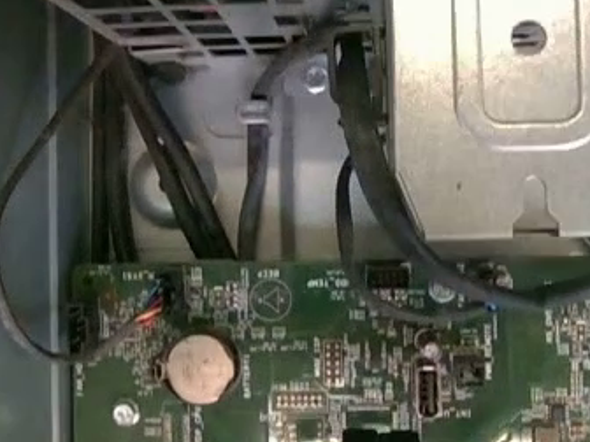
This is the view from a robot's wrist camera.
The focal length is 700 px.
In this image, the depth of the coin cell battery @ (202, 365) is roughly 20 cm.
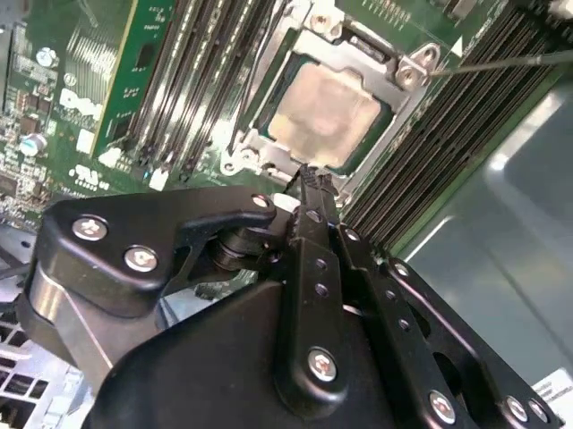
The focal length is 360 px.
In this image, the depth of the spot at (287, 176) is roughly 18 cm.
